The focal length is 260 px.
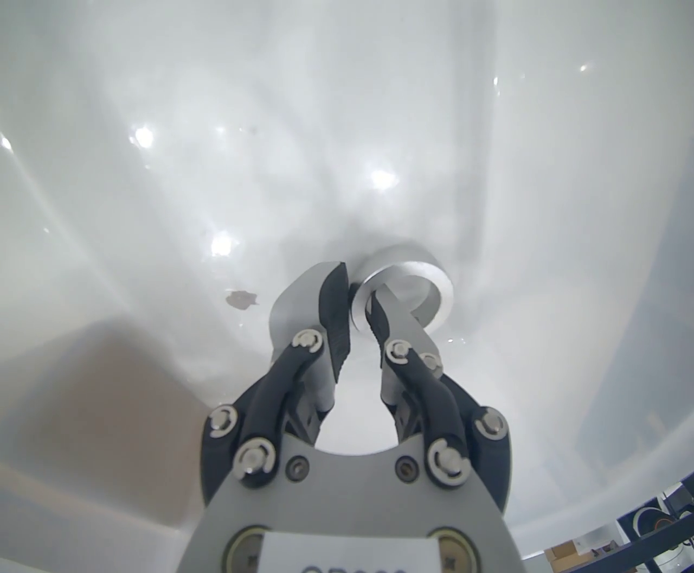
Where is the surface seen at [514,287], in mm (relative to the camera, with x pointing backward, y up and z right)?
(-145, 0, 96)

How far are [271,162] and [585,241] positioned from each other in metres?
0.164

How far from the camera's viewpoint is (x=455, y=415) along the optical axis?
0.070 meters

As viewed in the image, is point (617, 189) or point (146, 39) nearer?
point (146, 39)

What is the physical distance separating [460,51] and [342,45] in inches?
1.56

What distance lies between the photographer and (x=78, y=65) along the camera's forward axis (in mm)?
67

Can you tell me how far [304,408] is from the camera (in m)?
0.087

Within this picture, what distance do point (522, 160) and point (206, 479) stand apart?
154mm

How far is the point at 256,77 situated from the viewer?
3.06 inches

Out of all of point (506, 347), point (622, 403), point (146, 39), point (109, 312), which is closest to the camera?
point (146, 39)

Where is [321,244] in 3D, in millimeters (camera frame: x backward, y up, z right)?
(-113, 19, -10)

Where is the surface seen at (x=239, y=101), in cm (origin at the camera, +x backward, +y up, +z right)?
(-8.1, 6.0, -3.4)

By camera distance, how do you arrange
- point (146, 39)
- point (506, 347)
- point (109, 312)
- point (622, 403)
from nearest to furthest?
point (146, 39) → point (109, 312) → point (506, 347) → point (622, 403)

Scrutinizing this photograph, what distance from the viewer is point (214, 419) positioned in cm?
7.2

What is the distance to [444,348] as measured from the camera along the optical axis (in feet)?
0.542

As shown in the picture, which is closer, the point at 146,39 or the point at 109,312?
the point at 146,39

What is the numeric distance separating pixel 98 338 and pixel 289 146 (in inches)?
4.49

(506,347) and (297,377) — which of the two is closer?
(297,377)

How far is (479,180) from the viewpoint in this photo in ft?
0.350

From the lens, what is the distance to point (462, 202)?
0.111 metres

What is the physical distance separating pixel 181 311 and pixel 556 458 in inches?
18.89

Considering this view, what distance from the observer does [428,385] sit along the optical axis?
0.078m

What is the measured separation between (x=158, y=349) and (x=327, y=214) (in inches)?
4.37
